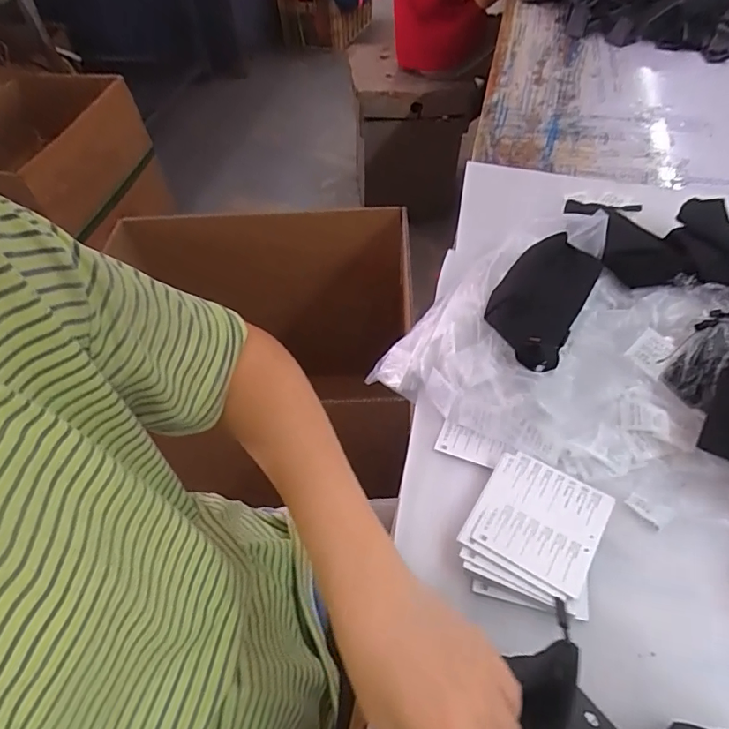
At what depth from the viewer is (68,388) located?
249 millimetres

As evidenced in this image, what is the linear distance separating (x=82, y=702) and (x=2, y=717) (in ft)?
0.132

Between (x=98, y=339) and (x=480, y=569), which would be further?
(x=480, y=569)

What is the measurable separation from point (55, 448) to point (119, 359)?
0.060 m

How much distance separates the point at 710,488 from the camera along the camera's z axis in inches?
18.01

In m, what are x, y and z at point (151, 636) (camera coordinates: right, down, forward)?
(-0.113, 0.145, 0.269)

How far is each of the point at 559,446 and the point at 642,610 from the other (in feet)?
0.478

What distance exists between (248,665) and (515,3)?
5.357 ft

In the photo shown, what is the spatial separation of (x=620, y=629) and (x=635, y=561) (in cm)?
5.7

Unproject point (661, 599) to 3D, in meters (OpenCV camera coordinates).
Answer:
(0.239, 0.189, 0.407)

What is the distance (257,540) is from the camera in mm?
431

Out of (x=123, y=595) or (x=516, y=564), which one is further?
(x=516, y=564)

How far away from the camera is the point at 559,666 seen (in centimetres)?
30.8

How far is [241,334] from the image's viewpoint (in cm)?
38.0

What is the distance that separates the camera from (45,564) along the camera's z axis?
219 millimetres

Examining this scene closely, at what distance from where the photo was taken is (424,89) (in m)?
1.686

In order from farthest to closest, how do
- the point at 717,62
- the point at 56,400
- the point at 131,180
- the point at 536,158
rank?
the point at 131,180 > the point at 717,62 > the point at 536,158 > the point at 56,400

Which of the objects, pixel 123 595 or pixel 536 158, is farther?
pixel 536 158

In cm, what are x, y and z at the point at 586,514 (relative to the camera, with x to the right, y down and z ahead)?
(19.0, 12.8, 43.2)

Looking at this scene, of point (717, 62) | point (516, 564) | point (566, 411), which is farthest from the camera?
point (717, 62)

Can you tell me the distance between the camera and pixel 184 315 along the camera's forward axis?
1.078 feet

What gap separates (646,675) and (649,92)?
3.368 feet

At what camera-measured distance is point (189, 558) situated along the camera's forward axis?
303mm
